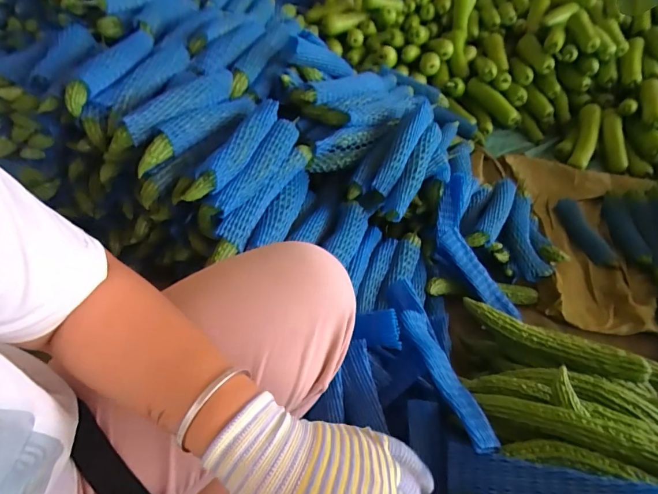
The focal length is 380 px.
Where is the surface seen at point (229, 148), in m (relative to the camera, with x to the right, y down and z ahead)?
(-0.163, -0.161, 0.623)

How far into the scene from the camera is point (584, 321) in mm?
825

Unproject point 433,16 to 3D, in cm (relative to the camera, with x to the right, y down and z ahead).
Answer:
(41.4, -91.1, 150.8)

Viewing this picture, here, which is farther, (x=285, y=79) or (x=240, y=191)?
(x=285, y=79)

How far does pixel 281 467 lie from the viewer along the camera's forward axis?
22.9 cm

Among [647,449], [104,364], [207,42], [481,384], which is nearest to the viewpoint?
[104,364]

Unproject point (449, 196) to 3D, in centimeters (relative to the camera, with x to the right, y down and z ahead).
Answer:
(26.0, -10.9, 82.2)

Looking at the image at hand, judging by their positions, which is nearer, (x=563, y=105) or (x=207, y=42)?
(x=207, y=42)

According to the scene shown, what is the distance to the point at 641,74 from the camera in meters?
1.271

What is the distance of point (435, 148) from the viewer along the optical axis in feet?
2.690

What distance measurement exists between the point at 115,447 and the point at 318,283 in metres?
0.226

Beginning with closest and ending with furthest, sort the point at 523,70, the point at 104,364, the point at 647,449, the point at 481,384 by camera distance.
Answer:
the point at 104,364 → the point at 647,449 → the point at 481,384 → the point at 523,70

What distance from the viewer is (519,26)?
1469 millimetres

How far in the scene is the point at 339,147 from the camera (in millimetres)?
783

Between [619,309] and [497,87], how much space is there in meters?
0.845

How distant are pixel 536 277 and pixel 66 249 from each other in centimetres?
88.1

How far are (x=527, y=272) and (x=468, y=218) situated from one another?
0.177 m

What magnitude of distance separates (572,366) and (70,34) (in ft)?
3.767

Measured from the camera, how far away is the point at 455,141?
123.5 cm

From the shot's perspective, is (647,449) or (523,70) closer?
(647,449)

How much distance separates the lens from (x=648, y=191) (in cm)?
105.3

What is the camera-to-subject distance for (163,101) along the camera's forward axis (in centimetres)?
66.1

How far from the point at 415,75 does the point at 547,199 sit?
64.2 cm
